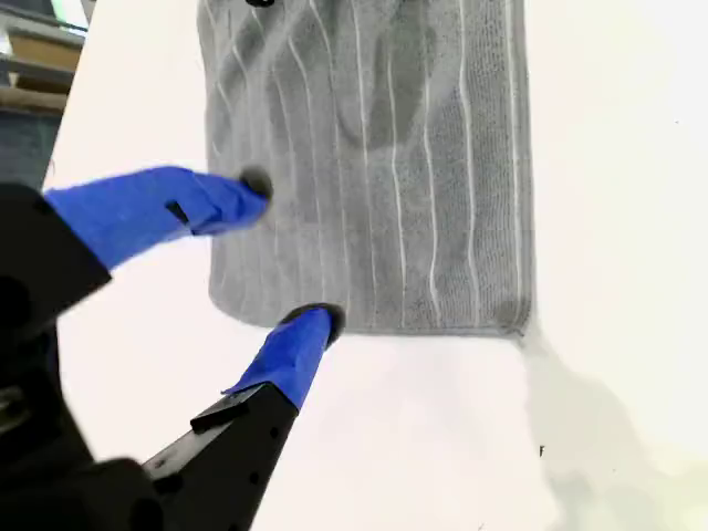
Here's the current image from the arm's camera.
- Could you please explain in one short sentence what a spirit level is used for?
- A spirit level is used to check whether a surface is perfectly horizontal or vertical.
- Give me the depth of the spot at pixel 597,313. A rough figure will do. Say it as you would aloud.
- Two hundred twenty-three millimetres
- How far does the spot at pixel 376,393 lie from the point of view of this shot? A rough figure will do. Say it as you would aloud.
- Two hundred ninety-eight millimetres
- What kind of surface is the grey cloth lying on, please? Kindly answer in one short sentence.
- It is lying on a smooth white surface.
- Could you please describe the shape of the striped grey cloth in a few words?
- Roughly rectangular and flat
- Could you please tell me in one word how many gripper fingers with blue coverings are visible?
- Two
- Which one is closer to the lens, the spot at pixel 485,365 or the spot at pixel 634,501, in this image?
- The spot at pixel 634,501
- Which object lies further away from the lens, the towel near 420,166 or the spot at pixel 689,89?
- The towel near 420,166
